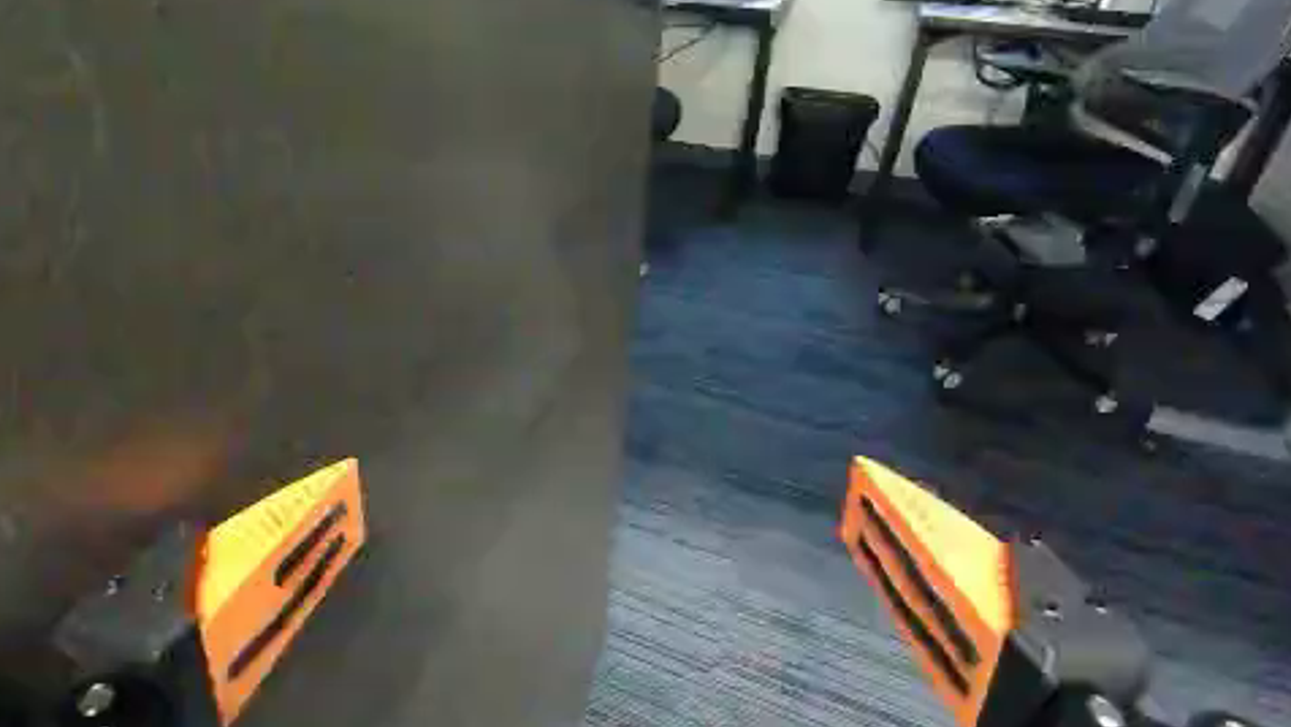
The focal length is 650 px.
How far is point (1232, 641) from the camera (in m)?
1.08
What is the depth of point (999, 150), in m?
1.60
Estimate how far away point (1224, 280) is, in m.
1.92
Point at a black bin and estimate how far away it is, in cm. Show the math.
Location: (825, 126)
Edges: (816, 199), (831, 94)
Size in pixels = sqrt((831 - 816)^2 + (199 - 94)^2) = 106 px
True size: about 40.5 cm
Depth = focal length * true size / size in pixels = 650 * 40.5 / 106 = 248.3 cm
